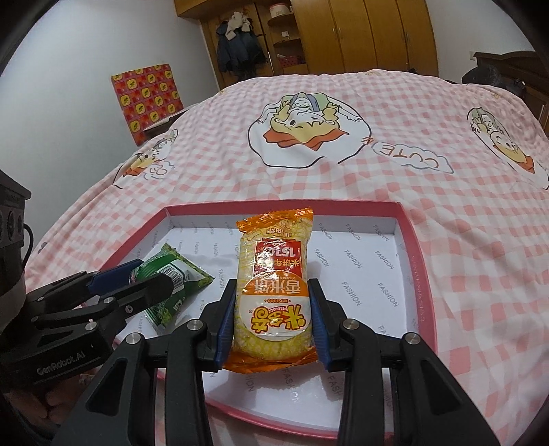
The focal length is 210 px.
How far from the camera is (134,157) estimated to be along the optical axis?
1.984 feet

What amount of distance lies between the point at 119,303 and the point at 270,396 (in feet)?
0.334

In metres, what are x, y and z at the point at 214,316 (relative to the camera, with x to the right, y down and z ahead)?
(-0.027, 0.037, 0.084)

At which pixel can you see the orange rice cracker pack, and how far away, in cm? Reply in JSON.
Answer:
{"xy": [272, 291], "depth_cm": 9.9}

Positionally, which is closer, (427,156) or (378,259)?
(378,259)

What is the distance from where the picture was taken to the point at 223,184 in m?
0.325

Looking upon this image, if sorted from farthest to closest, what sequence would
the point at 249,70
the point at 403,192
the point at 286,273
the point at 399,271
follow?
the point at 249,70 → the point at 403,192 → the point at 399,271 → the point at 286,273

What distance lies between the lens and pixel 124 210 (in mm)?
334

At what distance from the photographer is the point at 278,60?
215.8 cm

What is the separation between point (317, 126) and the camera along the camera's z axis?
1.289 feet

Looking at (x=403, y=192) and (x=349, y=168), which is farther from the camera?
(x=349, y=168)

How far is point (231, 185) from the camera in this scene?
1.029ft

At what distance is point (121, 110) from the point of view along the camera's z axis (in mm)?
1291

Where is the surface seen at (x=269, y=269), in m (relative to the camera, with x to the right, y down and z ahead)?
(-0.003, 0.020, 0.107)

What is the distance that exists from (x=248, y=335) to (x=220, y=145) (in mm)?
432

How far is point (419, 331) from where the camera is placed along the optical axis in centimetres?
8.6

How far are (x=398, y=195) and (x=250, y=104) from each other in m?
0.490

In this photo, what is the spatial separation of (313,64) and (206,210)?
249.2 centimetres
